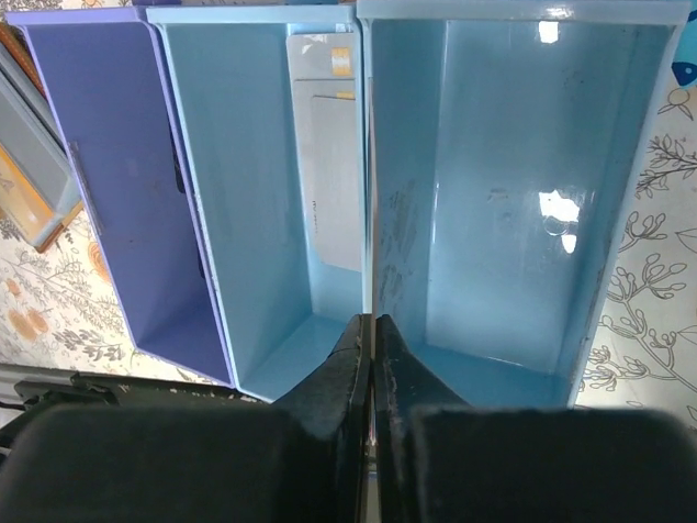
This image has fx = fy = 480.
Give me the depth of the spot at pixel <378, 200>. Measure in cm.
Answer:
15.9
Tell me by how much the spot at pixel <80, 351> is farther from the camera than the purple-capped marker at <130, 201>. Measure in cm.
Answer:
Not found.
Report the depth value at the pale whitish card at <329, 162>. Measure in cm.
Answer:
22.7
